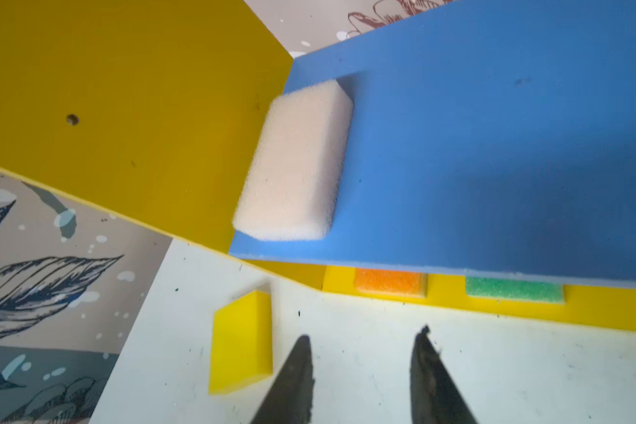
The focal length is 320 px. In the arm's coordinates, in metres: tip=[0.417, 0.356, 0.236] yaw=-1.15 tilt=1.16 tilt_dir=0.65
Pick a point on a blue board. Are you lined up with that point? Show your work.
Blue board: at (588, 128)
Spot straight below the gripper: (493, 392)
Offset right in the picture: about 0.096 m
Offset up in the picture: about 0.094 m
Picture right, in the arm's axes = (cos(yaw), sin(yaw)) = (cos(-1.15), sin(-1.15)) = (0.408, -0.913)
Picture up, in the arm's axes = (-sin(yaw), cos(yaw)) = (0.913, 0.408)
Move = offset right * picture right + offset up * picture up = 0.096 * (0.408, -0.913) + 0.094 * (0.913, 0.408) = (0.125, -0.049) m
New position = tip + move = (0.417, 0.356) + (0.125, -0.049) = (0.542, 0.307) m
Length of the move = sqrt(0.125^2 + (-0.049)^2) = 0.134 m
Lined up (within 0.02 m)? 0.134 >= 0.02, so no
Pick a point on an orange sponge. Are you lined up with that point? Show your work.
Orange sponge: at (380, 282)
Spot straight below the gripper: (493, 392)
Offset right in the picture: about -0.078 m
Offset up in the picture: about 0.083 m
Picture right, in the arm's axes = (cos(yaw), sin(yaw)) = (cos(-1.15), sin(-1.15)) = (0.408, -0.913)
Picture up, in the arm's axes = (-sin(yaw), cos(yaw)) = (0.913, 0.408)
Move = offset right * picture right + offset up * picture up = -0.078 * (0.408, -0.913) + 0.083 * (0.913, 0.408) = (0.044, 0.105) m
New position = tip + move = (0.417, 0.356) + (0.044, 0.105) = (0.461, 0.461) m
Length of the move = sqrt(0.044^2 + 0.105^2) = 0.114 m
Lined up (within 0.02 m)? 0.114 >= 0.02, so no
